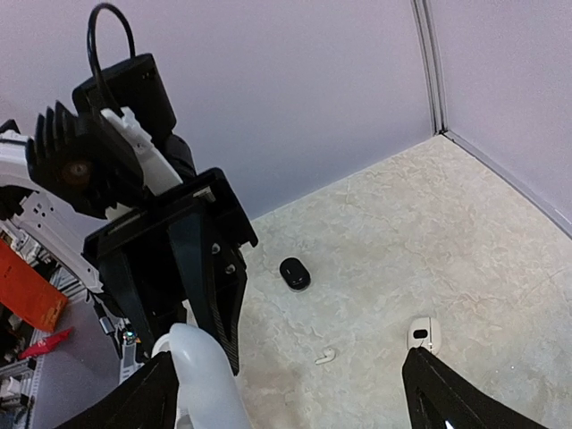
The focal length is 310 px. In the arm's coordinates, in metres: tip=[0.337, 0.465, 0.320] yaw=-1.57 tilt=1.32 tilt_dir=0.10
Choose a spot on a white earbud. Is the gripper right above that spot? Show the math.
White earbud: pixel (328, 352)
Where the gripper would land: below the image
Error right in the image ≈ -0.053 m
Error up in the image ≈ 0.135 m
Image right, in the arm's axes = (cos(yaw), sin(yaw)) = (cos(-1.57), sin(-1.57)) = (0.001, -1.000)
Image up, in the arm's axes = (-sin(yaw), cos(yaw)) = (1.000, 0.001)
Move = error right · image right + error up · image up = -0.053 · (0.001, -1.000) + 0.135 · (1.000, 0.001) = (0.135, 0.053) m
Goal = tip + move = (0.337, 0.465) + (0.135, 0.053) = (0.472, 0.518) m
Distance to move = √(0.135² + 0.053²) = 0.145 m
Lined up (within 0.02 m)? 0.145 ≥ 0.02, so no
